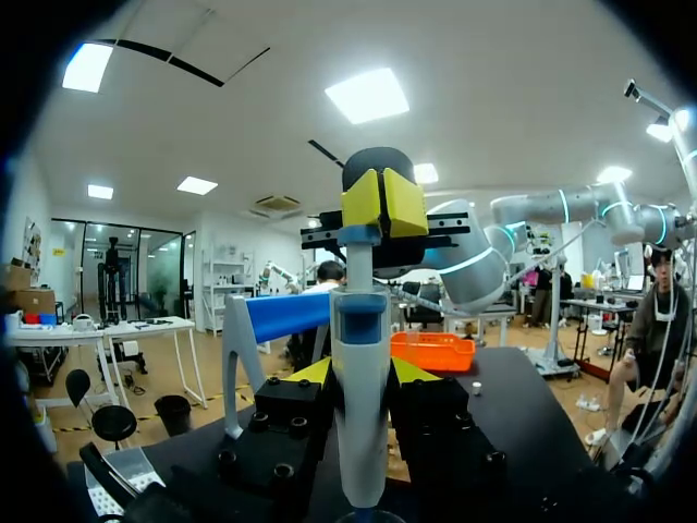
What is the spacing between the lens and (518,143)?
204.8 cm

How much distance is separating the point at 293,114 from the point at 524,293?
5.110 meters

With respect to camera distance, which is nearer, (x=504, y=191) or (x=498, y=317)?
(x=498, y=317)

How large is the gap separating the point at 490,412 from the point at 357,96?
7.148 ft

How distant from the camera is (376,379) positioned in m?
0.089

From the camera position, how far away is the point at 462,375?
0.596 meters

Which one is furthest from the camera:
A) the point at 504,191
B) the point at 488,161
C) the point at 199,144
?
the point at 504,191

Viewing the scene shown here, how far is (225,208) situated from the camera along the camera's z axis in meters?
4.214

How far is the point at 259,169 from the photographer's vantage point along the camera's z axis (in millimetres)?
2844

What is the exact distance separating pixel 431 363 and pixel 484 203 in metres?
4.479

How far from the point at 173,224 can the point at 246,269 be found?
243.8cm

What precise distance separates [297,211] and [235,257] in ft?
5.627

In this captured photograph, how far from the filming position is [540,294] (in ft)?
11.899

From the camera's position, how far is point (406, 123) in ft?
6.749

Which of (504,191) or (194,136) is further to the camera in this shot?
(504,191)

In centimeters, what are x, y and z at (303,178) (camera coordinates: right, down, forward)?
(-87.1, -145.8, 329.6)

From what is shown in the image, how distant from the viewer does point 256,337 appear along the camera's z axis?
0.294 meters

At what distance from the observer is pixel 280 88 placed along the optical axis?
143.6 centimetres

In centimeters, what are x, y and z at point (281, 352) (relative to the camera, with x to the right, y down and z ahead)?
(-114.7, 117.5, 312.1)

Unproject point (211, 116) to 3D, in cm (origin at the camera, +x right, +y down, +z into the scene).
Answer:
(-147.8, -156.4, 155.3)

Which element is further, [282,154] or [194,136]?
[282,154]

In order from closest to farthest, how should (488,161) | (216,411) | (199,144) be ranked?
(216,411) → (199,144) → (488,161)

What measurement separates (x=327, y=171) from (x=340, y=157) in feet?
1.448
